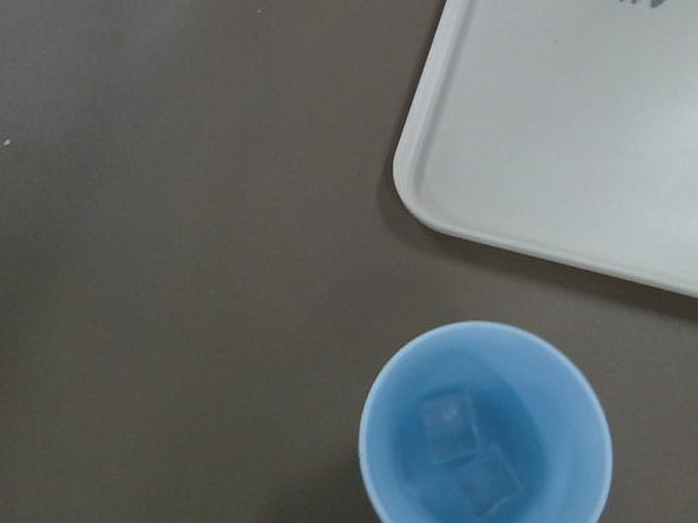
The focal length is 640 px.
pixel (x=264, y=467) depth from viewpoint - 277 mm
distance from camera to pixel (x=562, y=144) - 323 mm
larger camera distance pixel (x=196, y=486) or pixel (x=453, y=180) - pixel (x=453, y=180)
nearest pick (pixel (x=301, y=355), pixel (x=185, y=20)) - pixel (x=301, y=355)
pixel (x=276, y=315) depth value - 302 mm
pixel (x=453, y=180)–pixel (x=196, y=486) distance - 186 mm
